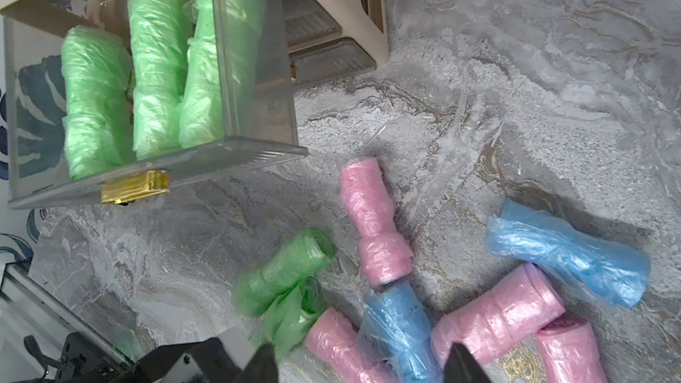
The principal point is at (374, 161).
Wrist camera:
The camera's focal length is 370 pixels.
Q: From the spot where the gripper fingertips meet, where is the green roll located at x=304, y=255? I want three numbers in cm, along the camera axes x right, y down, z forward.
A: (-5.6, 3.6, 25.0)
